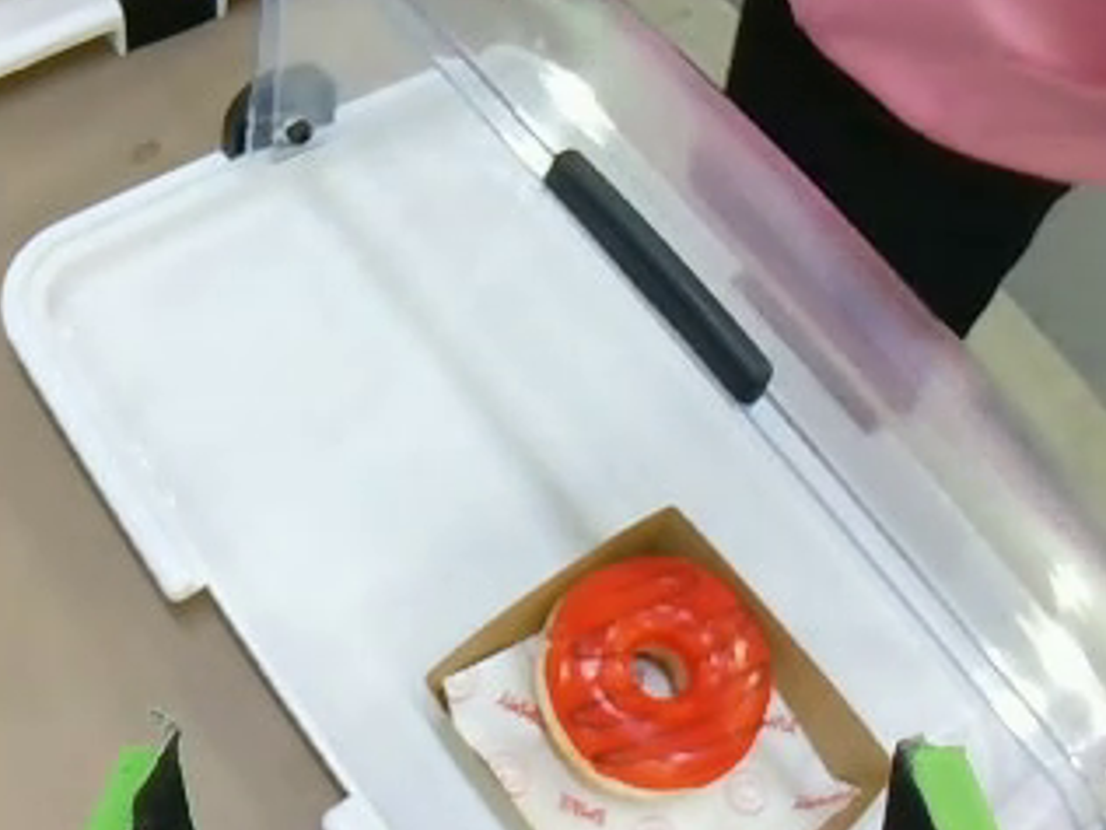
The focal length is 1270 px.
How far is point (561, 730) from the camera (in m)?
0.461
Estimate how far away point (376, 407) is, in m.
0.539
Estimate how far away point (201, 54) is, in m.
0.628
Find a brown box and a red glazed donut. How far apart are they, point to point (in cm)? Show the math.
Brown box: at (841, 737), depth ~ 48.4 cm
Red glazed donut: at (670, 614), depth ~ 47.9 cm
Difference in the image plane ~ 8.8 cm
Depth difference = 48.4 - 47.9 = 0.5 cm
Distance = sqrt(difference in the image plane**2 + depth difference**2) = sqrt(8.8**2 + 0.5**2) = 8.8 cm
